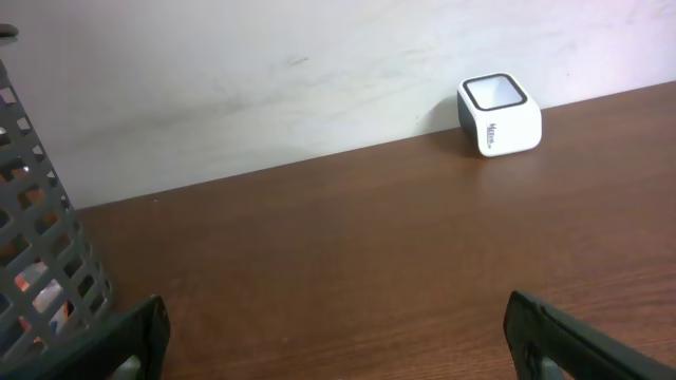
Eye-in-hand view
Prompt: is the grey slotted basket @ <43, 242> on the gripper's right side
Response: no

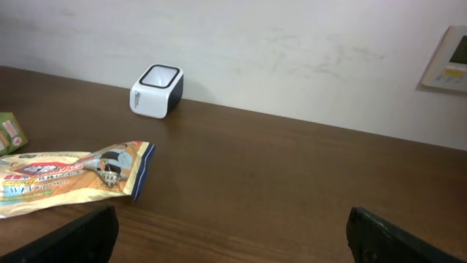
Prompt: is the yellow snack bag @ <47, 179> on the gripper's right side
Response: no

